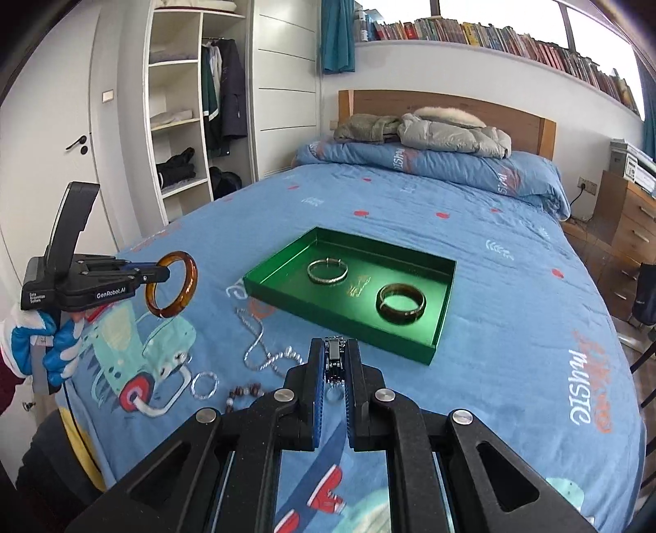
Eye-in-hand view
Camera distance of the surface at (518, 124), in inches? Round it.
Close to 41 in.
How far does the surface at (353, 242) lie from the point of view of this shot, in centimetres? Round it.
Close to 51 cm.
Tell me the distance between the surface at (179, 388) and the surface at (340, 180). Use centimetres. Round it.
Roughly 97 cm in a straight line.
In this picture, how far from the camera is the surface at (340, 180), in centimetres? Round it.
The surface at (340, 180) sits about 102 cm away.
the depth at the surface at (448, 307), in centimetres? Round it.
37 cm.
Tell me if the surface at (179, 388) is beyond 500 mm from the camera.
No
